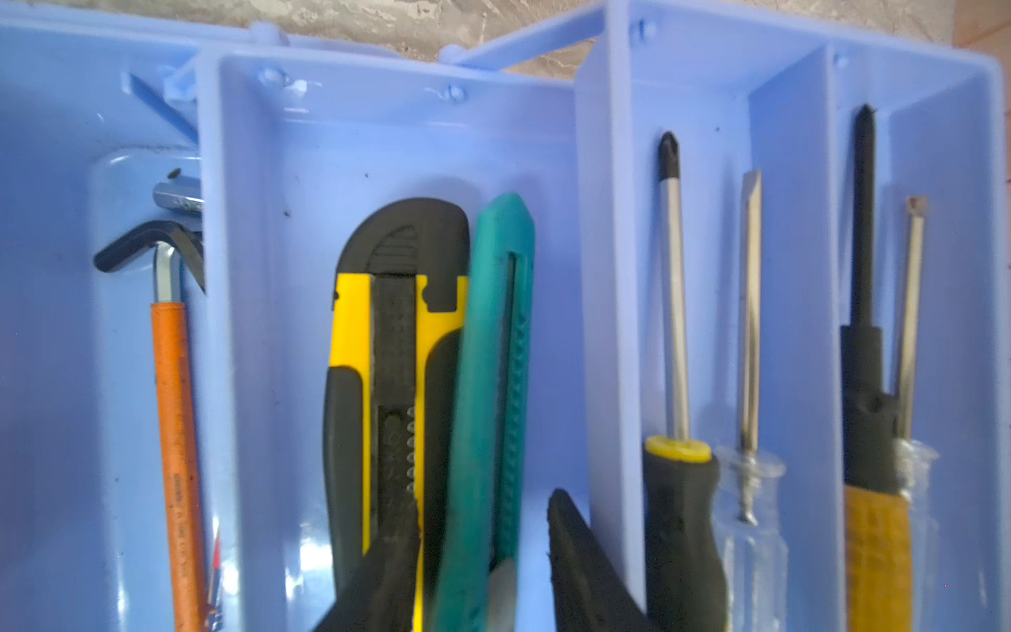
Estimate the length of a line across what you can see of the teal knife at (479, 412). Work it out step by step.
Real size ≈ 2.2 cm
Opposite edges: (453, 410), (526, 417)
Apparent size = √((526 − 453)² + (417 − 410)²) = 73 px
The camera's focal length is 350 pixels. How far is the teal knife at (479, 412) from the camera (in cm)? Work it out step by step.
Distance = focal length × real size ÷ apparent size = 350 × 2.2 ÷ 73 = 10.5 cm
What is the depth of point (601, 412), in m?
0.077
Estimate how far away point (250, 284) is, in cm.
9.2
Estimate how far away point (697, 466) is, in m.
0.086
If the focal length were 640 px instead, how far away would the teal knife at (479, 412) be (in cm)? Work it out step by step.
Distance = focal length × real size ÷ apparent size = 640 × 2.2 ÷ 73 = 19.3 cm
